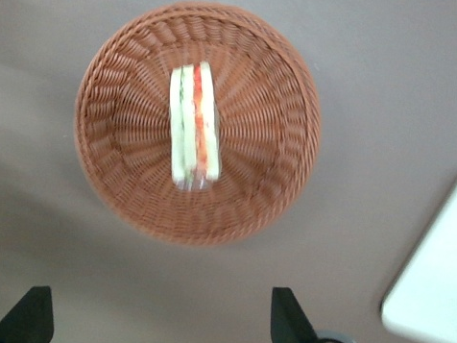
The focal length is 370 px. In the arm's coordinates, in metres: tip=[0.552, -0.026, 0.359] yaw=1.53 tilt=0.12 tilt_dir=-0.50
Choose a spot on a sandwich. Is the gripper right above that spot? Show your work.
Sandwich: at (194, 135)
Spot straight below the gripper: (191, 163)
Offset right in the picture ~ 0.002 m
Offset up in the picture ~ 0.024 m
Picture right, in the arm's axes = (cos(yaw), sin(yaw)) = (cos(1.53), sin(1.53)) = (0.041, 0.999)
Picture up, in the arm's axes = (-sin(yaw), cos(yaw)) = (-0.999, 0.041)
Move = offset right * picture right + offset up * picture up = 0.002 * (0.041, 0.999) + 0.024 * (-0.999, 0.041) = (-0.024, 0.003) m
Target = tip + move = (0.552, -0.026) + (-0.024, 0.003) = (0.528, -0.023) m
Distance to move = sqrt((-0.024)**2 + 0.003**2) = 0.024 m
Lined up (within 0.02 m)? 0.024 >= 0.02, so no
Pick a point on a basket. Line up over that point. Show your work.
Basket: at (113, 183)
Spot straight below the gripper: (191, 163)
Offset right in the picture ~ -0.109 m
Offset up in the picture ~ -0.051 m
Picture right, in the arm's axes = (cos(yaw), sin(yaw)) = (cos(1.53), sin(1.53)) = (0.041, 0.999)
Picture up, in the arm's axes = (-sin(yaw), cos(yaw)) = (-0.999, 0.041)
Move = offset right * picture right + offset up * picture up = -0.109 * (0.041, 0.999) + (-0.051) * (-0.999, 0.041) = (0.046, -0.111) m
Target = tip + move = (0.552, -0.026) + (0.046, -0.111) = (0.598, -0.137) m
Distance to move = sqrt(0.046**2 + (-0.111)**2) = 0.120 m
Lined up to begin with (within 0.02 m)? 0.120 >= 0.02, so no
